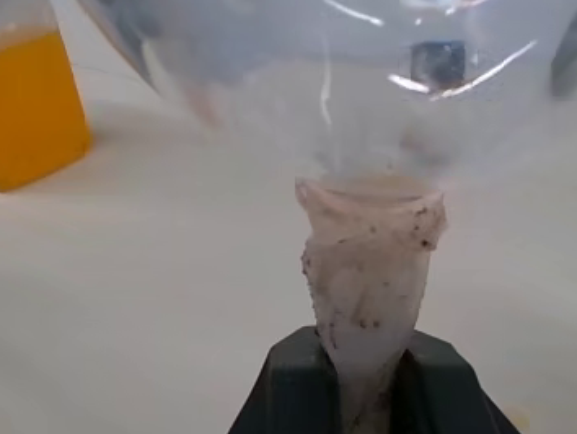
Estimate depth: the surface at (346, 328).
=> About 7.4 cm from the camera.
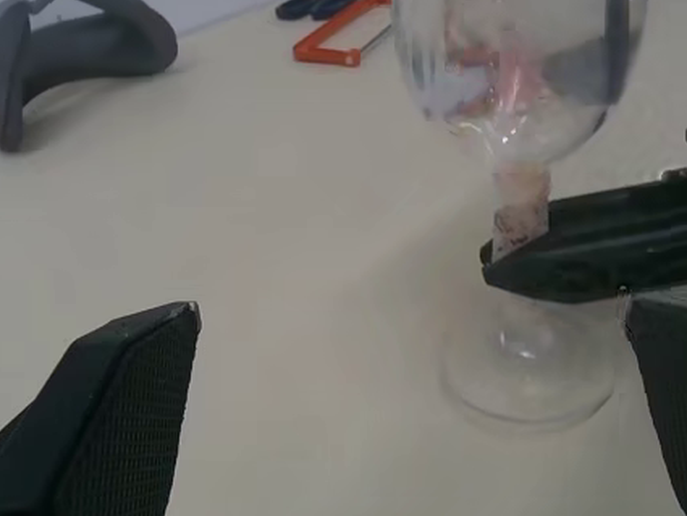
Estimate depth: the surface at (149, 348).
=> About 8.2 cm from the camera.
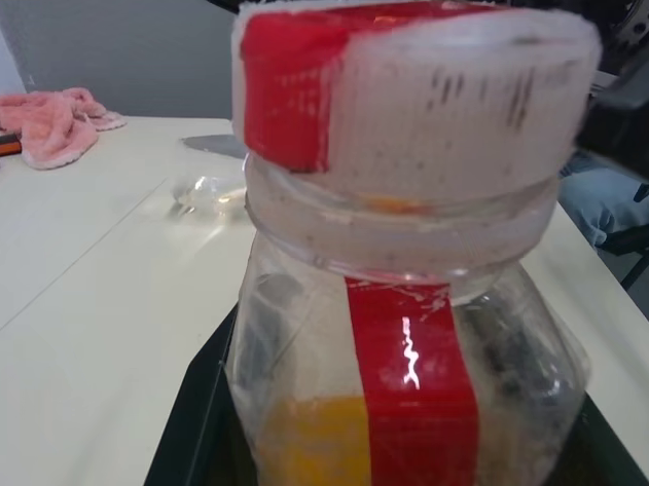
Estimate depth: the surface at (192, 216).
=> About 37.1 cm from the camera.
